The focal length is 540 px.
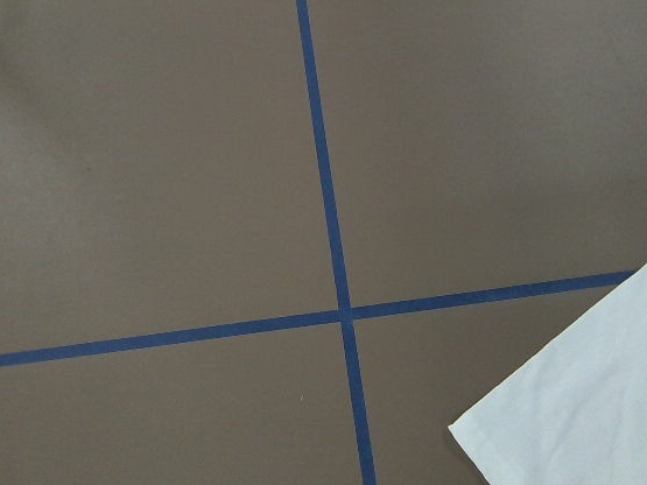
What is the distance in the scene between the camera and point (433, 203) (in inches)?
18.26

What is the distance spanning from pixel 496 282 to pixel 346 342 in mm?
131

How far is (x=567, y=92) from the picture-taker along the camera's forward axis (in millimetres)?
487

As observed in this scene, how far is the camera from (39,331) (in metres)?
0.45

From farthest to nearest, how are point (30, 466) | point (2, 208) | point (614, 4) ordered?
point (614, 4) > point (2, 208) > point (30, 466)

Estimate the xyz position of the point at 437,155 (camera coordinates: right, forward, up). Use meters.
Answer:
(0.100, 0.475, 0.076)

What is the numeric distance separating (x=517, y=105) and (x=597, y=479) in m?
0.31

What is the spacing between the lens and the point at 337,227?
18.14 inches

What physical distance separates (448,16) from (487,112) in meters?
0.11

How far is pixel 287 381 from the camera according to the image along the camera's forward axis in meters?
0.43

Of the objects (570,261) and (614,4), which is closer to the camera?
(570,261)

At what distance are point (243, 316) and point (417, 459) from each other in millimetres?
174

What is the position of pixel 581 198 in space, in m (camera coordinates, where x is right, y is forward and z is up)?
(0.218, 0.460, 0.037)

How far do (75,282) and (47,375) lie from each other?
0.08 metres

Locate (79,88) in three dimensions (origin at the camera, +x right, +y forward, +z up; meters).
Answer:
(-0.230, 0.507, 0.146)

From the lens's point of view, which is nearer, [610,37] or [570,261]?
[570,261]

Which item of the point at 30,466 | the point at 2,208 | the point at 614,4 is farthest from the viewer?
the point at 614,4

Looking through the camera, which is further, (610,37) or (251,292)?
(610,37)

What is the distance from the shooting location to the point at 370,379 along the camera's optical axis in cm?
42.7

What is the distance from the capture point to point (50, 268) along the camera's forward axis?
46.0 centimetres

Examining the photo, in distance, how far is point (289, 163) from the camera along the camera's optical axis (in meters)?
0.48

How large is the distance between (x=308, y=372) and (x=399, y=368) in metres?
0.07

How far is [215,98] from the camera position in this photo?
19.63 inches
